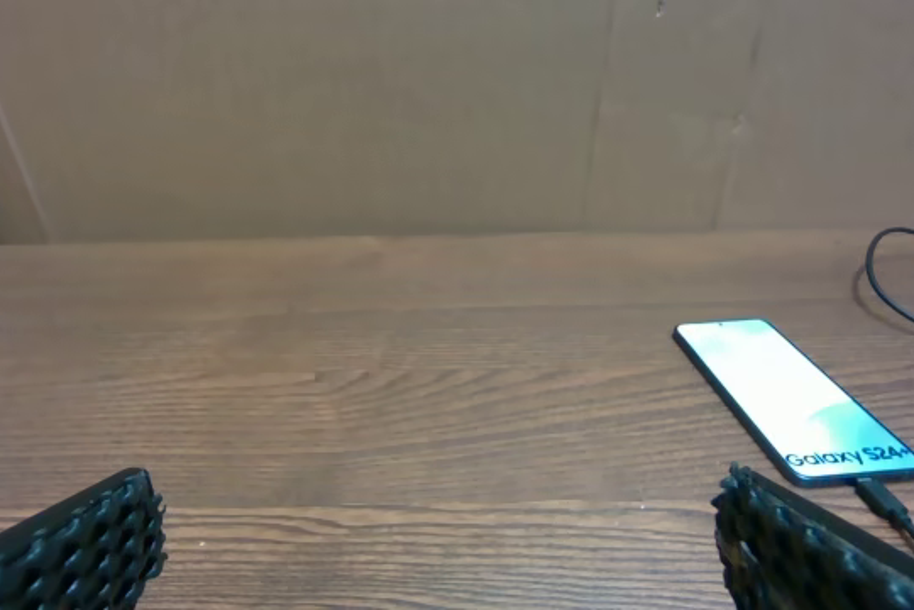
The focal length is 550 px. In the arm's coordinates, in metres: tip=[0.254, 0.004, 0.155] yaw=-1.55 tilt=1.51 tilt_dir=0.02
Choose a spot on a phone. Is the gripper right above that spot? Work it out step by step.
Phone: pixel (831, 446)
Going straight down, the gripper lands: below the image
Error right in the image ≈ 0.236 m
Error up in the image ≈ 0.169 m
Image right, in the arm's axes = (cos(yaw), sin(yaw)) = (cos(-1.55), sin(-1.55)) = (0.021, -1.000)
Image up, in the arm's axes = (-sin(yaw), cos(yaw)) = (1.000, 0.021)
Move = error right × image right + error up × image up = 0.236 × (0.021, -1.000) + 0.169 × (1.000, 0.021) = (0.174, -0.232) m
Goal = tip + move = (0.254, 0.004) + (0.174, -0.232) = (0.428, -0.228) m
Length of the move = √(0.174² + (-0.232)²) = 0.290 m
Lined up (within 0.02 m)? 0.290 ≥ 0.02, so no
